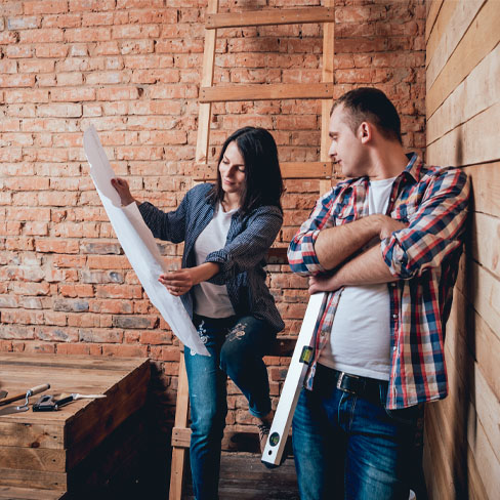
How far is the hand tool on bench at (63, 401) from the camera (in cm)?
190.9
